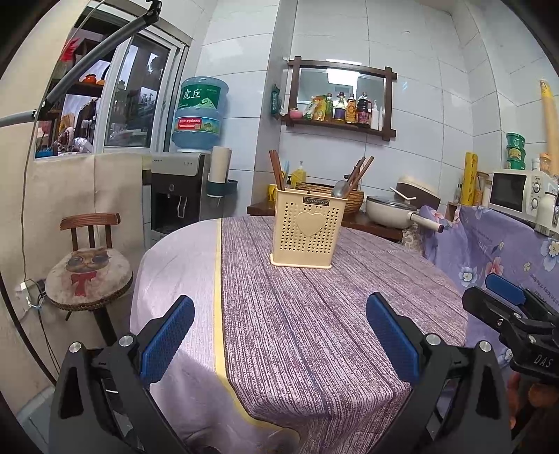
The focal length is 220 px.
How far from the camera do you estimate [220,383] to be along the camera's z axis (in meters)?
0.172

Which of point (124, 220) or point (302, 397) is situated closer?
point (302, 397)

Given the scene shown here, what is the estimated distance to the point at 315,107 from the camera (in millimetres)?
1201

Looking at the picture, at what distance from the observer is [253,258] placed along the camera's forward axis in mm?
461

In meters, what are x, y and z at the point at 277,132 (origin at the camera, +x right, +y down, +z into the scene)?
(-0.020, -0.680, 1.315)

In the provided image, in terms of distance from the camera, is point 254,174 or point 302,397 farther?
point 254,174

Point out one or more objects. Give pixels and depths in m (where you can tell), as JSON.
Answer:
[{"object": "pan", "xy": [391, 210], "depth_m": 0.902}, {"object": "microwave", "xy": [516, 191]}, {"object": "purple striped tablecloth", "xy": [314, 331], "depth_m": 0.258}, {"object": "water dispenser", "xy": [179, 195]}]

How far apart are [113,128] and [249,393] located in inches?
44.58

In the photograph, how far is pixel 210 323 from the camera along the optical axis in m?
0.248

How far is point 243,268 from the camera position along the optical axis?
0.411 m

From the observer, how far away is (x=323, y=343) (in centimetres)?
23.8

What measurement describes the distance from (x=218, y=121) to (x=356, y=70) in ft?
3.354

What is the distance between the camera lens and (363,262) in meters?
0.514

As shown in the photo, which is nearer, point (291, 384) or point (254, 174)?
point (291, 384)

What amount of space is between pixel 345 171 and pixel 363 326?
4.084 ft

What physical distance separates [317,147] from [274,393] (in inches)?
55.96

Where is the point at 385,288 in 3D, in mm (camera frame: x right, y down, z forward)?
(212, 108, 385)

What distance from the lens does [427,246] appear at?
836 millimetres
